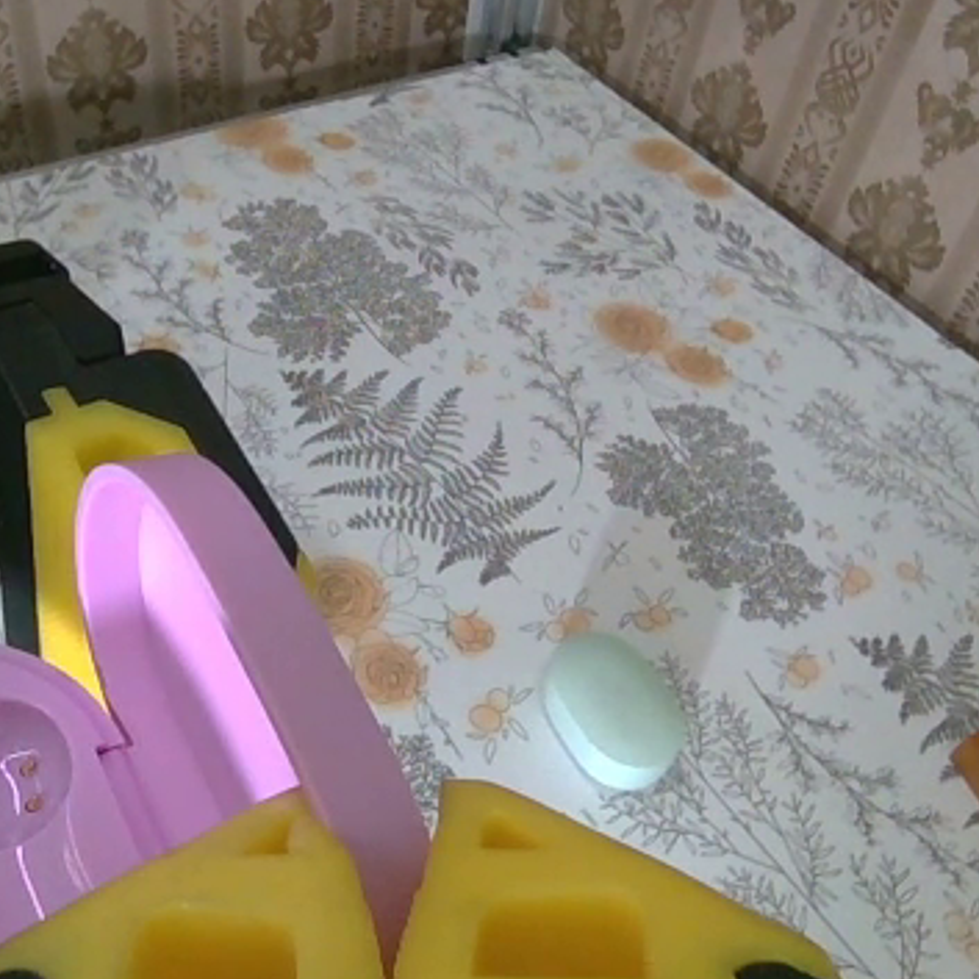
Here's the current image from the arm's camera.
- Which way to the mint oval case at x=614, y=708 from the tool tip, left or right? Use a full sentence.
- Relative to the end effector, the mint oval case falls on the right.
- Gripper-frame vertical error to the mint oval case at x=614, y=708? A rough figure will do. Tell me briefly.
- Move the gripper 0.19 m down.
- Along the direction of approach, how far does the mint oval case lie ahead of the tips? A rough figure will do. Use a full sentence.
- Along where the gripper points, the separation between its tips and the mint oval case is 0.25 m.
